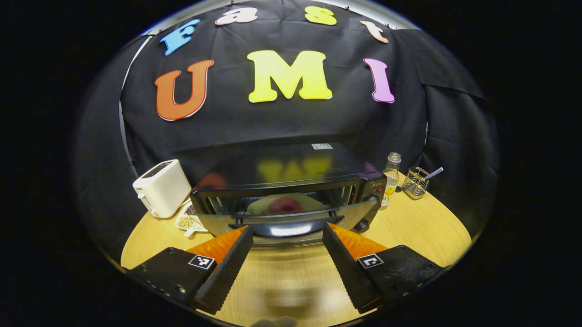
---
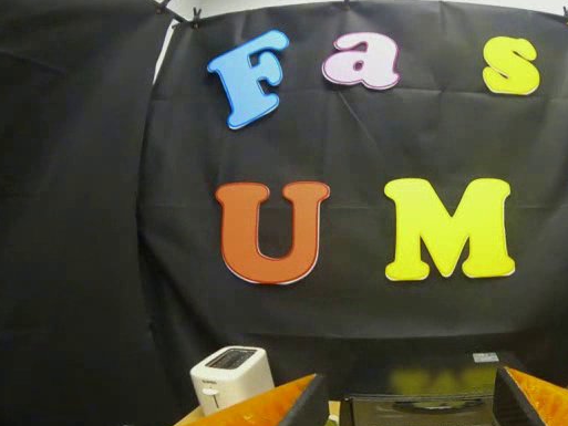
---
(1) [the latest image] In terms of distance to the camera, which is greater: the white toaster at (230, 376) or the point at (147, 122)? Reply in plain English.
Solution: The point at (147, 122).
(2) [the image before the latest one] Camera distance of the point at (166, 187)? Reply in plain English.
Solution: Roughly 34.8 centimetres from the viewpoint.
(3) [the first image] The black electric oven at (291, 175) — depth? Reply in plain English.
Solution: That's 21.9 centimetres.
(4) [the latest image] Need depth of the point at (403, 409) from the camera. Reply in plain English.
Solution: I'd estimate 44.2 centimetres.
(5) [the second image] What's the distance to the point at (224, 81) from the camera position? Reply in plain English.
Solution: Somewhere near 105.5 centimetres.
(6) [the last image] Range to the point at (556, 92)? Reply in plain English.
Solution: Roughly 75.1 centimetres from the viewpoint.
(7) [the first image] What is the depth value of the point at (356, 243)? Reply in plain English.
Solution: Roughly 9.5 centimetres.
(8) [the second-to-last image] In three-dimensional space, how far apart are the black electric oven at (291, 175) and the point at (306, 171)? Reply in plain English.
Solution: Just about 2.5 centimetres.
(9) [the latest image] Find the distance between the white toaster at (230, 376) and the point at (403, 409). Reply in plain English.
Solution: They're about 35.5 centimetres apart.
